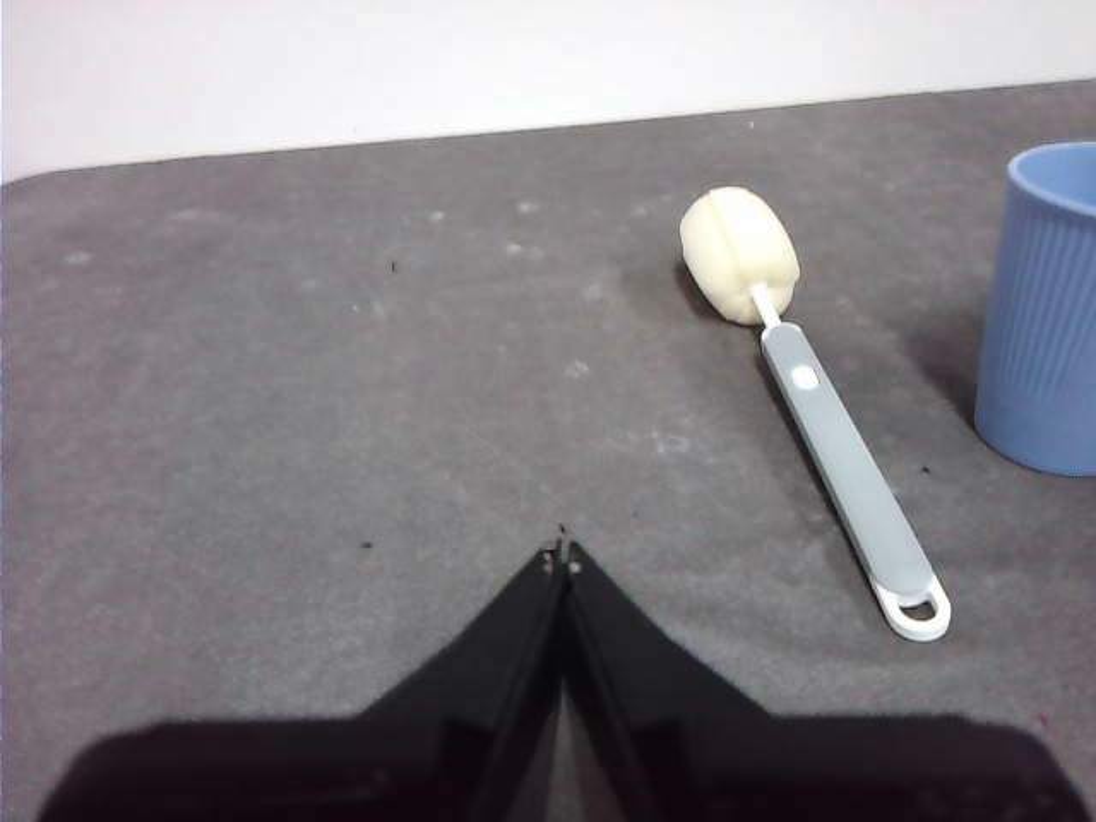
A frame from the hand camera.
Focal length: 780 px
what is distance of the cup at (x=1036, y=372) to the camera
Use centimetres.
28.3 centimetres
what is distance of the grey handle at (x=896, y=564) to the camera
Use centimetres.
25.2 centimetres
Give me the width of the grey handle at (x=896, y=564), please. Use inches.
0.7 inches
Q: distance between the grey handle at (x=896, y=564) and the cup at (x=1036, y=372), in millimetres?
95 millimetres
